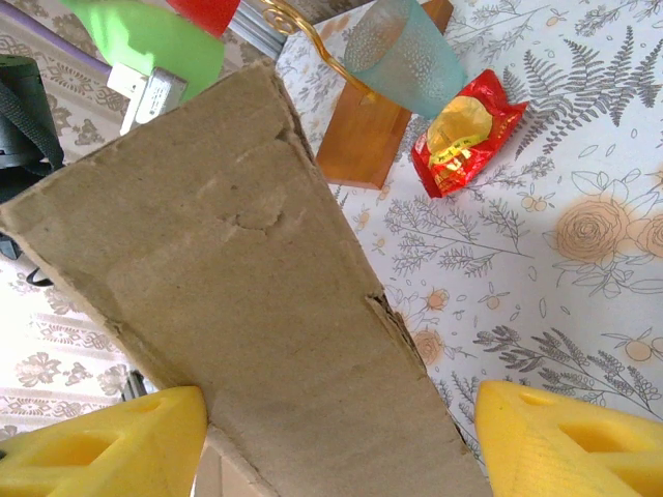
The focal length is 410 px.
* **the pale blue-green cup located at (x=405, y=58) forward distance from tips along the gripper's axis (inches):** 11.2
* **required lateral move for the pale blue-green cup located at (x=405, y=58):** right
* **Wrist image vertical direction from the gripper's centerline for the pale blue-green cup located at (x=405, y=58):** up
